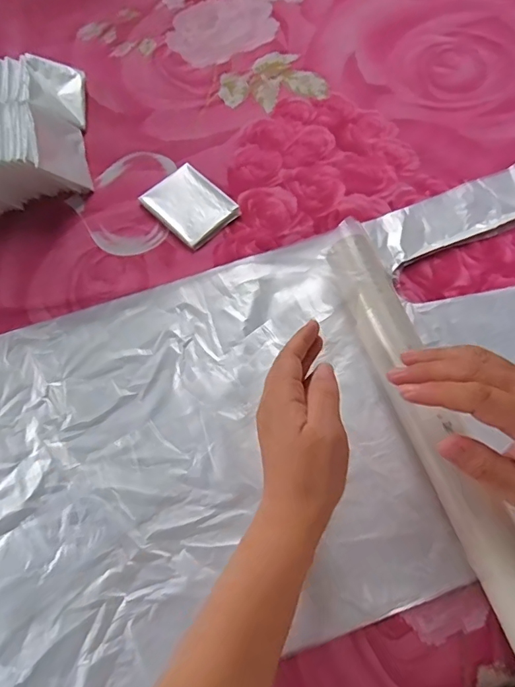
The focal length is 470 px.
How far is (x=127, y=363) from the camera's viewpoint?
40.3 cm

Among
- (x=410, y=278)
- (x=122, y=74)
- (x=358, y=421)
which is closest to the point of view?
(x=358, y=421)

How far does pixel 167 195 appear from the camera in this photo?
0.463 metres

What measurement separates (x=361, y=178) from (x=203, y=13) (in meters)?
0.317

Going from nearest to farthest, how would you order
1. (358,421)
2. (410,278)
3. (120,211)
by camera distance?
(358,421), (410,278), (120,211)

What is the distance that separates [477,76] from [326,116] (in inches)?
6.94

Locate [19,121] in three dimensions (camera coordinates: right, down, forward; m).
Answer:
(-0.231, -0.216, 0.452)

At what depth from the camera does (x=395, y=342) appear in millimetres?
367

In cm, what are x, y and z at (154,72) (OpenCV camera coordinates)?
(-12.1, -31.7, 54.6)

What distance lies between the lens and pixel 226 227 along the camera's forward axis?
0.452 m

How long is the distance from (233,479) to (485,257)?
0.302m

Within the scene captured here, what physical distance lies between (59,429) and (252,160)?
0.325 meters

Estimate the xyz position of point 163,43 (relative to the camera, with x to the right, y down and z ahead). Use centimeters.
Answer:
(-11.4, -36.3, 56.5)

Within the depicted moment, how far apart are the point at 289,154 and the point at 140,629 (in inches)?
17.61

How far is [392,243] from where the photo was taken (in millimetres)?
438

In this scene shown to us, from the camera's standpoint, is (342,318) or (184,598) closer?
(184,598)

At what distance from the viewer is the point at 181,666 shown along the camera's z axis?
233 millimetres

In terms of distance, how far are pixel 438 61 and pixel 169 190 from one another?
0.346 m

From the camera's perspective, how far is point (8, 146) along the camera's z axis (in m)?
0.440

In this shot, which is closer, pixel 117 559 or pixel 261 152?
pixel 117 559

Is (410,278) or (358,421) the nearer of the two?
(358,421)

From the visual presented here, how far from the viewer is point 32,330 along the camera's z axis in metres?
0.420

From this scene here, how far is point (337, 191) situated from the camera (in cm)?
46.7
